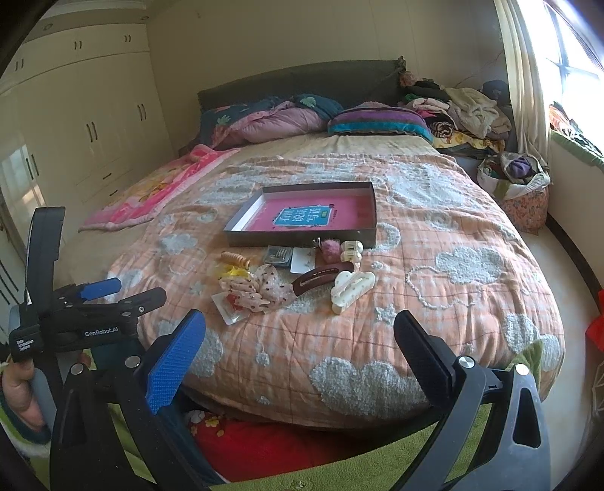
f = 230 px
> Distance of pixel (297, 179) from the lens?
around 0.729 m
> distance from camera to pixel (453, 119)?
around 1.260 m
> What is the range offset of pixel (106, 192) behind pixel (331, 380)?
around 1.500 m
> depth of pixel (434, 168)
around 0.679 m
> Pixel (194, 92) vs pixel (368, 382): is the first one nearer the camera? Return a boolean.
false
